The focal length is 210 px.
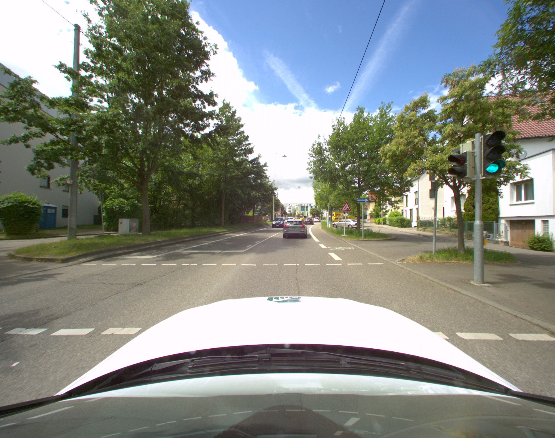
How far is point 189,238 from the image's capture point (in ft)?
48.7

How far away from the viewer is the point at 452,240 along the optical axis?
15833mm

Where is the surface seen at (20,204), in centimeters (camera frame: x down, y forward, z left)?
(-81, 1335, 1679)

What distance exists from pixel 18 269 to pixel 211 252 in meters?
5.82

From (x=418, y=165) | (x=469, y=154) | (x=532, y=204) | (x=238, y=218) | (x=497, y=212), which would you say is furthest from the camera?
(x=238, y=218)

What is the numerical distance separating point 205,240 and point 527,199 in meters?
22.9

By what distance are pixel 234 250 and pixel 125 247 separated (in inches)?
198

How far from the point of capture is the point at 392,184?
1596cm

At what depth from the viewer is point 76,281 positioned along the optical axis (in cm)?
525

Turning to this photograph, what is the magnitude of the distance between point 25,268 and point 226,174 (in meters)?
17.1

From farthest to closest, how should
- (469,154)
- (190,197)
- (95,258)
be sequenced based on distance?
(190,197)
(95,258)
(469,154)

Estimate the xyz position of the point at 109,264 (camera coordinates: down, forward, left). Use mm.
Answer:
(1600, 7158, 5929)

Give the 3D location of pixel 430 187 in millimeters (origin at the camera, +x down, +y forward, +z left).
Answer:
(-1116, 7742, -5578)

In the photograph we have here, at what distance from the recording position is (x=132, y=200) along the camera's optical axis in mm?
18753

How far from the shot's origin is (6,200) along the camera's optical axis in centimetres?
1321

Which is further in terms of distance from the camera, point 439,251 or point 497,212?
point 497,212

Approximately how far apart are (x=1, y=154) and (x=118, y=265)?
18.4 m

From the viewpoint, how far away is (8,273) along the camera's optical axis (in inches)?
233

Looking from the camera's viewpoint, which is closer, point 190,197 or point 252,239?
point 252,239

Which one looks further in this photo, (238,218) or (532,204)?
(238,218)

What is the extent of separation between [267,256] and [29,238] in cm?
1646

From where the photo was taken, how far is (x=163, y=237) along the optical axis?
42.7 ft

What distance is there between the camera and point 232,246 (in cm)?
1178
